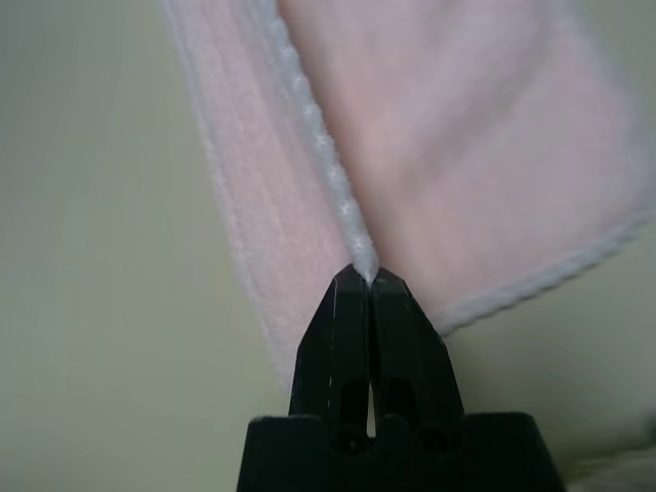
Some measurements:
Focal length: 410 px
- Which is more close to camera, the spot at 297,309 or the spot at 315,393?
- The spot at 315,393.
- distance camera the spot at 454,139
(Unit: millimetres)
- 185 mm.
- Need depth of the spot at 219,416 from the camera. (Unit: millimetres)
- 163 mm.
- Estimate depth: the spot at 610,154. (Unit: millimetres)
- 181 mm.
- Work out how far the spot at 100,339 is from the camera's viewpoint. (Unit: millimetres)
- 170 mm.
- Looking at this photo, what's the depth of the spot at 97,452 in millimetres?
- 161 mm.
